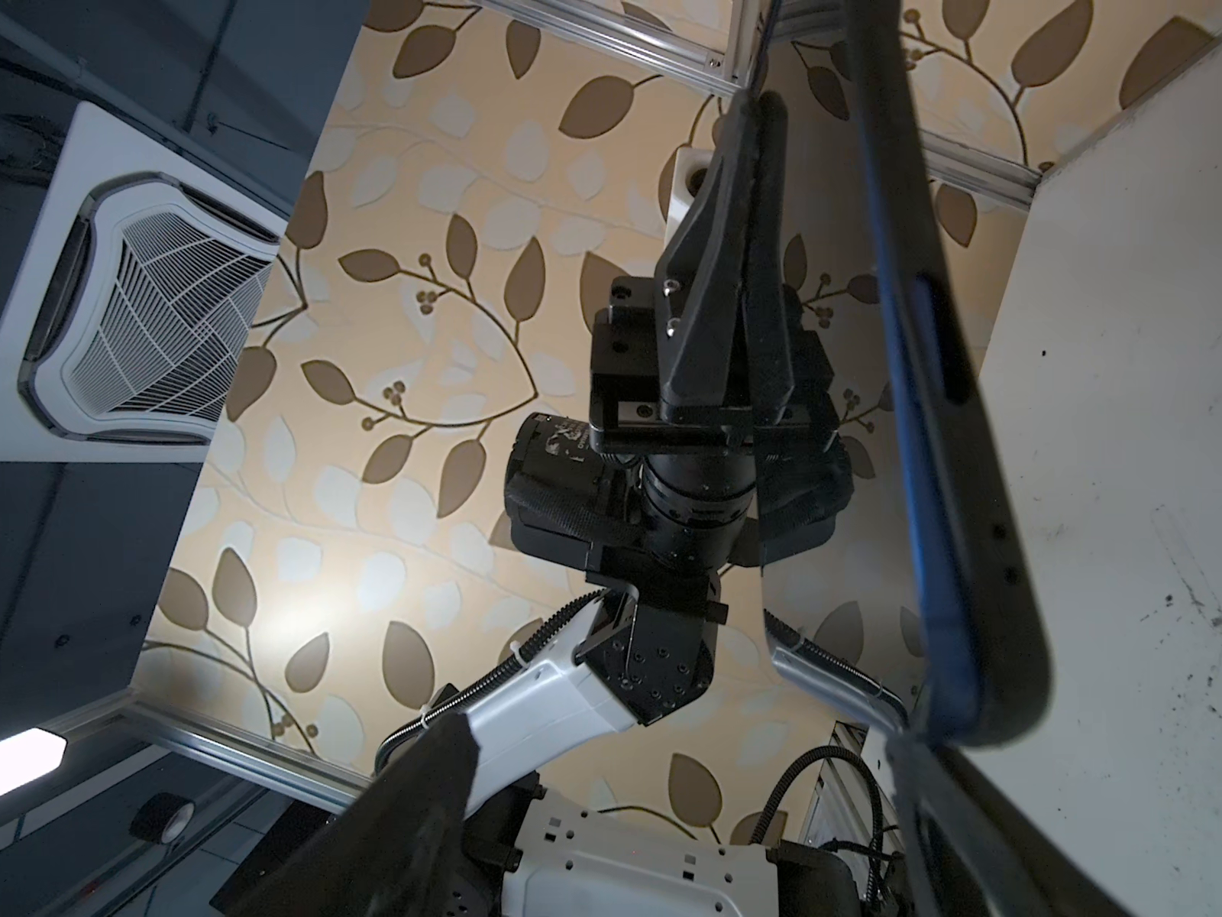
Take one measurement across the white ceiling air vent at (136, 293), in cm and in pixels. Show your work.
Physical size ≈ 93.2 cm
Opposite edges: (74, 460), (186, 162)
Size in the image = sqrt((186 - 74)^2 + (460 - 162)^2) = 318 px
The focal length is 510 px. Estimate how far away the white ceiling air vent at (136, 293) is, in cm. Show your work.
Distance from the camera = focal length * physical size / size in the image = 510 * 93.2 / 318 = 149.5 cm
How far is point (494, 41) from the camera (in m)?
0.73
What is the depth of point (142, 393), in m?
1.70
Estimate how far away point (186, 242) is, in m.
1.69
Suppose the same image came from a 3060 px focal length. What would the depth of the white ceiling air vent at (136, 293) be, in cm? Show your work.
Distance from the camera = focal length * physical size / size in the image = 3060 * 93.2 / 318 = 896.8 cm
